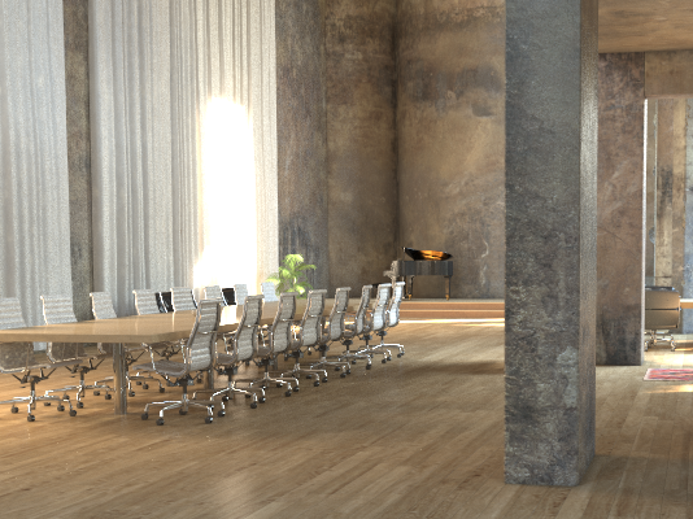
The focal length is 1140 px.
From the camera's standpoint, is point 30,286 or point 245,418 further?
point 30,286

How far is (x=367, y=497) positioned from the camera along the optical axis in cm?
639

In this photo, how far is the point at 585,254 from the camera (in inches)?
273

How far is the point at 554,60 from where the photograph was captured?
21.8ft

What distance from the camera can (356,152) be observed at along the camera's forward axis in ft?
97.6

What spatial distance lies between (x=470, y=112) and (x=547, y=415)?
2208 cm

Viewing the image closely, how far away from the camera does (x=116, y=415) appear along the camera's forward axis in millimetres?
10019

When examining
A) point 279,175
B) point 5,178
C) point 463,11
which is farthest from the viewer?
point 463,11

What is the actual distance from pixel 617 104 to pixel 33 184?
8.09 meters

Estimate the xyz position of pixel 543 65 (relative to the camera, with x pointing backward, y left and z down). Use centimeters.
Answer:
(-665, -114, -112)

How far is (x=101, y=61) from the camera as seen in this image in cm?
1844

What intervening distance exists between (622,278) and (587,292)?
7.23m

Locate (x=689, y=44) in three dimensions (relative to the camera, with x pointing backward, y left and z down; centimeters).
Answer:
(-1345, -406, -254)

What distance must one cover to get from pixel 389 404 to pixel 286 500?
4.23m

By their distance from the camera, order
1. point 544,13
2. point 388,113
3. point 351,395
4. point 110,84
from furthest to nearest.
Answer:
point 388,113
point 110,84
point 351,395
point 544,13

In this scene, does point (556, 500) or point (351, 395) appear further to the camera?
point (351, 395)

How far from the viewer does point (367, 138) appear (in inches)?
1177

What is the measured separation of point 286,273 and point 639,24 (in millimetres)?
12942

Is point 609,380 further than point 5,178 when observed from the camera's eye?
No

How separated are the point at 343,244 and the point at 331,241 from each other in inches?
12.3

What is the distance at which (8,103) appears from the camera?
626 inches

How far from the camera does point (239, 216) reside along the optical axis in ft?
77.1

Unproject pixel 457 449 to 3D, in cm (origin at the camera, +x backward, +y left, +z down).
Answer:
(-796, -78, 134)
